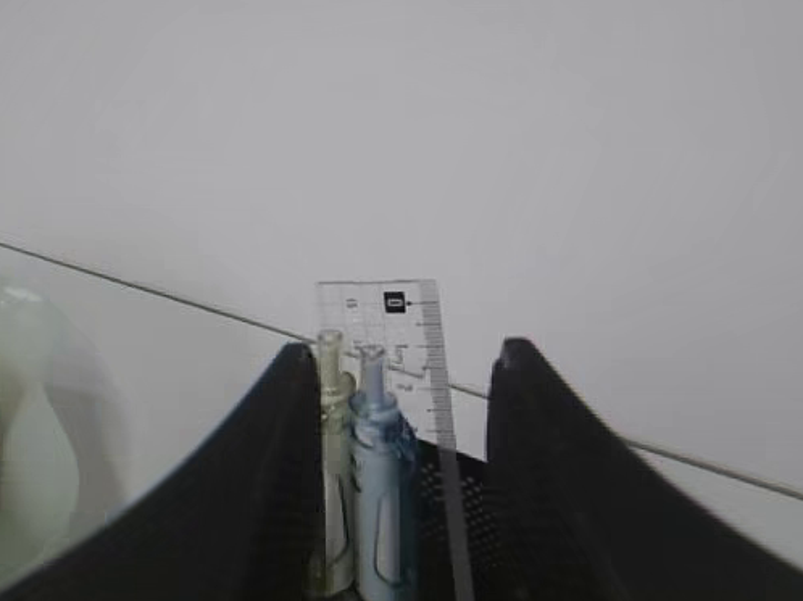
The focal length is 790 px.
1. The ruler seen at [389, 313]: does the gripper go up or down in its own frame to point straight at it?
Down.
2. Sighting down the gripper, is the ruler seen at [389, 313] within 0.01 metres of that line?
No.
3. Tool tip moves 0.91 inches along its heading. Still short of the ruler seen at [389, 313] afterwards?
Yes.
